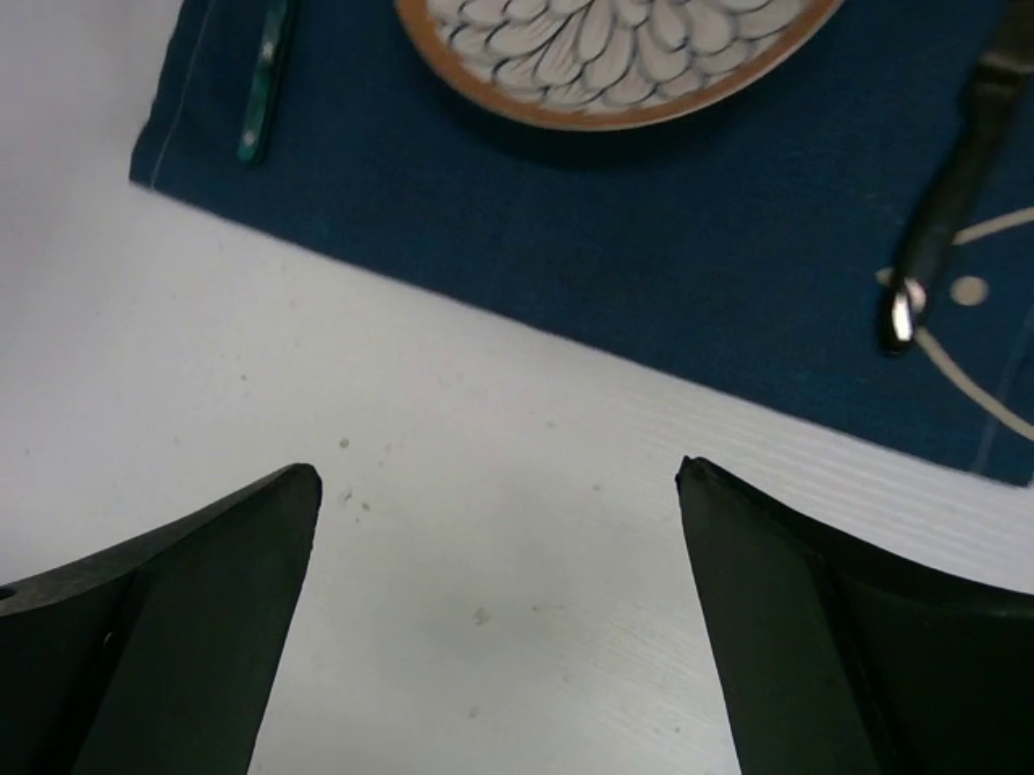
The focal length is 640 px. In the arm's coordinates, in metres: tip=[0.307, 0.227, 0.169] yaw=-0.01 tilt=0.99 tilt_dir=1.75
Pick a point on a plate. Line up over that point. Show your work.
Plate: pixel (590, 65)
Where the gripper would land: (600, 461)
Error right in the image ≈ 0.003 m
Error up in the image ≈ 0.172 m
Image right, in the arm's axes = (cos(yaw), sin(yaw)) = (cos(-0.01), sin(-0.01)) = (1.000, -0.010)
Image up, in the arm's axes = (-sin(yaw), cos(yaw)) = (0.010, 1.000)
Move = error right × image right + error up × image up = 0.003 × (1.000, -0.010) + 0.172 × (0.010, 1.000) = (0.005, 0.172) m
Target = tip + move = (0.307, 0.227) + (0.005, 0.172) = (0.312, 0.399) m
Distance to move = √(0.005² + 0.172²) = 0.172 m
Lined up already (within 0.02 m)? 0.172 ≥ 0.02, so no
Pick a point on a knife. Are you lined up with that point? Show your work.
Knife: pixel (996, 84)
Where the gripper would land: (600, 461)
Error right in the image ≈ 0.157 m
Error up in the image ≈ 0.142 m
Image right, in the arm's axes = (cos(yaw), sin(yaw)) = (cos(-0.01), sin(-0.01)) = (1.000, -0.010)
Image up, in the arm's axes = (-sin(yaw), cos(yaw)) = (0.010, 1.000)
Move = error right × image right + error up × image up = 0.157 × (1.000, -0.010) + 0.142 × (0.010, 1.000) = (0.158, 0.140) m
Target = tip + move = (0.307, 0.227) + (0.158, 0.140) = (0.465, 0.367) m
Distance to move = √(0.158² + 0.140²) = 0.211 m
Lined up (within 0.02 m)? 0.211 ≥ 0.02, so no
